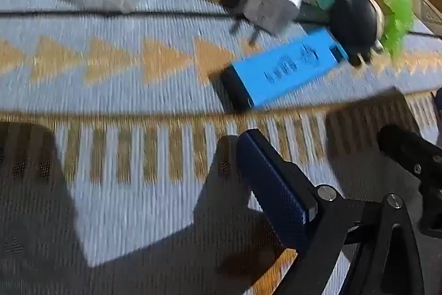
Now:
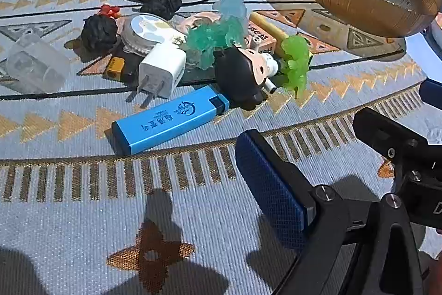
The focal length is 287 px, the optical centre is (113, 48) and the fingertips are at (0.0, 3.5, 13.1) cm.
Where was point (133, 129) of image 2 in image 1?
[254, 78]
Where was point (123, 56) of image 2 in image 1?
out of view
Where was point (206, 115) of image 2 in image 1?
[328, 69]
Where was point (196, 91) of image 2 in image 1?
[310, 33]
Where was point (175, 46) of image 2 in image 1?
out of view
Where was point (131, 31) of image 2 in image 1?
out of view
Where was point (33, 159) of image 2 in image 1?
[108, 114]
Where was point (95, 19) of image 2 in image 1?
out of view
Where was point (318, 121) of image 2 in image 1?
[409, 95]
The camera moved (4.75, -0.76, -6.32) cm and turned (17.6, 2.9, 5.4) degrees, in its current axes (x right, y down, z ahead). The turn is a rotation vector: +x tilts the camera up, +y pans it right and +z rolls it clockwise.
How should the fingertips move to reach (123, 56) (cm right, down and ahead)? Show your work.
Match in image 1: out of view, so can't triangulate
Depth by eye ≈ 23.5 cm
Right of the camera = (x − centre x) × depth / focal length = (123 − 113) × 23.5 / 287 = 0.8 cm
Down from the camera = (y − centre y) × depth / focal length = (56 − 48) × 23.5 / 287 = 0.7 cm
From the fingertips = (right, down, depth) − fingertips = (0.8, 0.7, 23.5) − (0.0, 3.5, 13.1) = (0.8, -2.8, 10.4) cm
Between the fingers? no
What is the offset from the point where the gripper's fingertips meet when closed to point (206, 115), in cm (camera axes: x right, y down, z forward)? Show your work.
Match in image 1: (328, 69)
Lens distortion: too large to triangulate
Depth by eye ≈ 18.2 cm
Right of the camera ≈ 6.2 cm
Down from the camera ≈ 4.5 cm
From the fingertips = (right, down, depth) − fingertips = (6.2, 4.5, 18.2) − (0.0, 3.5, 13.1) = (6.2, 1.0, 5.1) cm
Between the fingers? no
